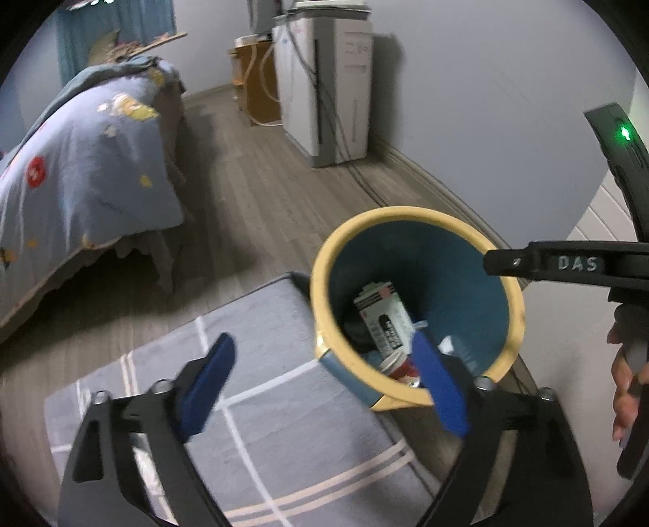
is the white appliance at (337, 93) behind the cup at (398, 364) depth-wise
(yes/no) yes
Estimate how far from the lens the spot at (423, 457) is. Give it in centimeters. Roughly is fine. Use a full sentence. The distance between the lens and the spot at (423, 457) is 34 cm.
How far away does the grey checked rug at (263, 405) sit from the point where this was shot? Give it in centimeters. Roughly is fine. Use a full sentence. Relative to the camera, the grey checked rug at (263, 405) sits at a depth of 21 cm.
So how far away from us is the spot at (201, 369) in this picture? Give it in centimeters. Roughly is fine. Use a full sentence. From the viewpoint of this photo, the spot at (201, 369) is 8 cm away.
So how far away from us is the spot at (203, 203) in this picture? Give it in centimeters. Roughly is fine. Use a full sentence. The z-distance from the camera to the spot at (203, 203) is 79 cm.
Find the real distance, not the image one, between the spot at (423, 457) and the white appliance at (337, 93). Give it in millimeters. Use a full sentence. The distance from the spot at (423, 457) to the white appliance at (337, 93) is 997 mm.
